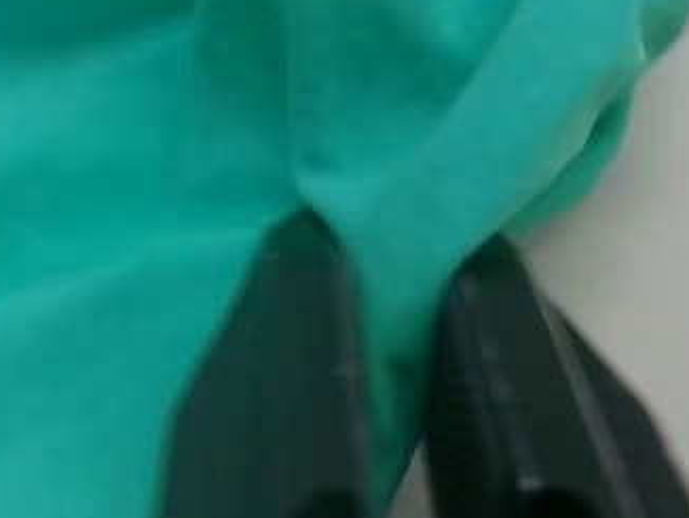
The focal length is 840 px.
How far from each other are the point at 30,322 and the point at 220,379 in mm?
40

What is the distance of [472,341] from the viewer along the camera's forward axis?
0.225 feet

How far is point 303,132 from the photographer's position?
89 millimetres

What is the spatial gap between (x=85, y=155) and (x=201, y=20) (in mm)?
23

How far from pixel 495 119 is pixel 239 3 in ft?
0.107

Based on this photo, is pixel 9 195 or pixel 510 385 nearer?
pixel 510 385

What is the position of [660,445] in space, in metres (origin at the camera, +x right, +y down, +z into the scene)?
(0.024, 0.014, 0.067)

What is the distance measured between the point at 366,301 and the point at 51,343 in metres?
0.041

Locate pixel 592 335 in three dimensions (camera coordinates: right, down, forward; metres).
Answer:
(0.028, 0.008, 0.100)

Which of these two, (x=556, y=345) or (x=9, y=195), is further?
(x=9, y=195)

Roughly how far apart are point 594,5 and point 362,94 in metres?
0.025

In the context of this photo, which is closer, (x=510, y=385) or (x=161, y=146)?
(x=510, y=385)

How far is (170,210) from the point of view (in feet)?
0.329

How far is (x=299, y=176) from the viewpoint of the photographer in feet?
0.290

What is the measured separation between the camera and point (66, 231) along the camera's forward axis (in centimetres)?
10.1

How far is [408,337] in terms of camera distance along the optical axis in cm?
7.4

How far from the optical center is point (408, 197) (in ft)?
0.258

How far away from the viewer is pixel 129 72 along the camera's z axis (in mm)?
104

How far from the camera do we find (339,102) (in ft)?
0.289

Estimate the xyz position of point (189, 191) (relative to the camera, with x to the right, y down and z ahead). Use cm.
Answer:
(-1.9, -0.8, 9.9)

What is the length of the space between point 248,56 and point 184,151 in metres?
0.014
